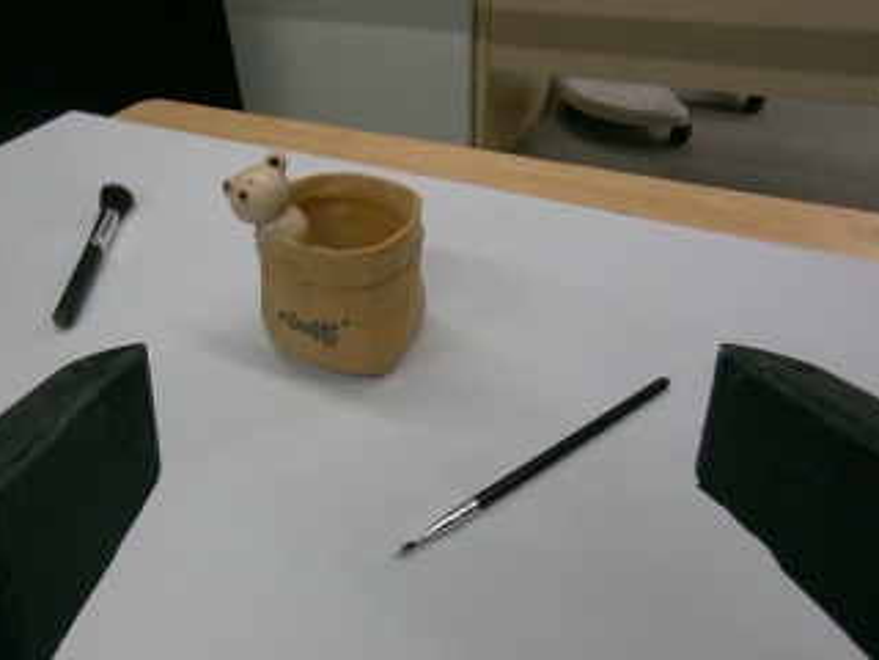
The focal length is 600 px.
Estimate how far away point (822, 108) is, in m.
1.816
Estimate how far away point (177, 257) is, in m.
0.397
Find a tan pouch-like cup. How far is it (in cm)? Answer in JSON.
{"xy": [341, 295], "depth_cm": 26.3}
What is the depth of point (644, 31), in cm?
125.7
